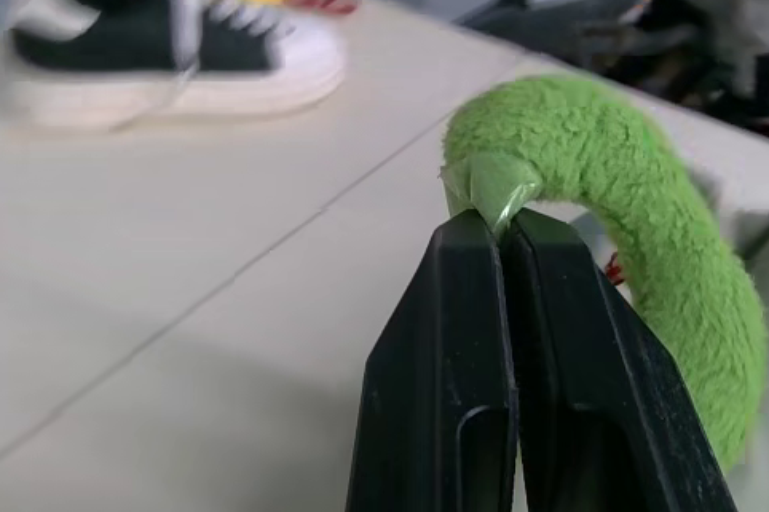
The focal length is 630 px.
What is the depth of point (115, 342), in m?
0.309
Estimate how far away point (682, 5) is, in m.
0.921
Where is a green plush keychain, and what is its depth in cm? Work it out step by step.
Location: (554, 139)
Endpoints: (479, 97), (765, 369)
Apparent span = √((765 − 479)² + (369 − 97)²) = 395 px
Real span ≈ 6.4 cm
Depth = focal length × real span ÷ apparent span = 630 × 6.4 ÷ 395 = 10.2 cm
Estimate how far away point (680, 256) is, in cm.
10.8
